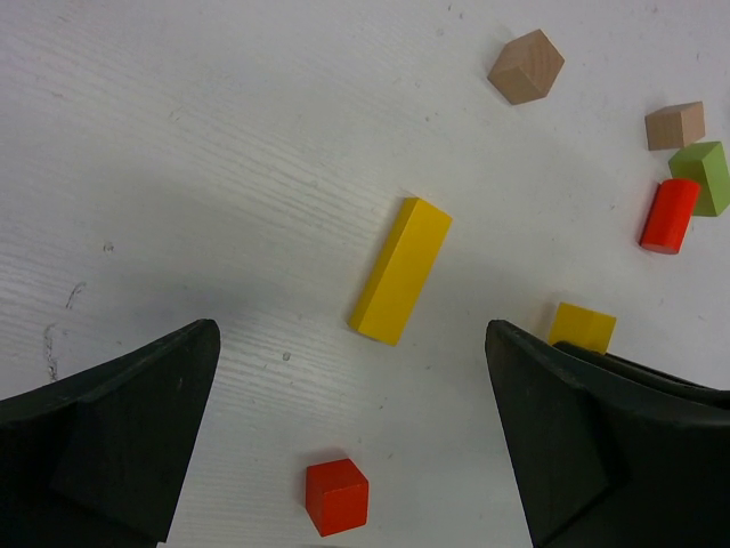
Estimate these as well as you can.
distance from camera to pixel (631, 64)? Round it.
30 cm
Of the short yellow block at (582, 327) and pixel (654, 256), which lies nearer to the camera?
The short yellow block at (582, 327)
Say which is more distant from the camera: the long yellow block at (402, 270) or pixel (550, 364).
The long yellow block at (402, 270)
Taking pixel (5, 196) as the reference, how far behind it is pixel (298, 255) in depth? Round it.
5 cm
Estimate how far from the lens the red cube at (337, 498) is. Round it.
22 cm
